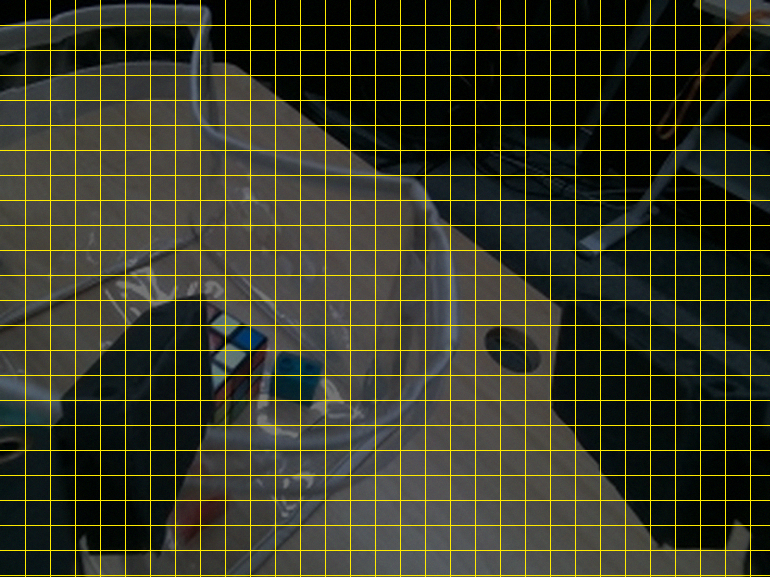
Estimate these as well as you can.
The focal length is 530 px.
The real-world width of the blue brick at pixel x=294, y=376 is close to 3 cm.
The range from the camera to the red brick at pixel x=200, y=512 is 30 cm.
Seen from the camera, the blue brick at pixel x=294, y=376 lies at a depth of 35 cm.
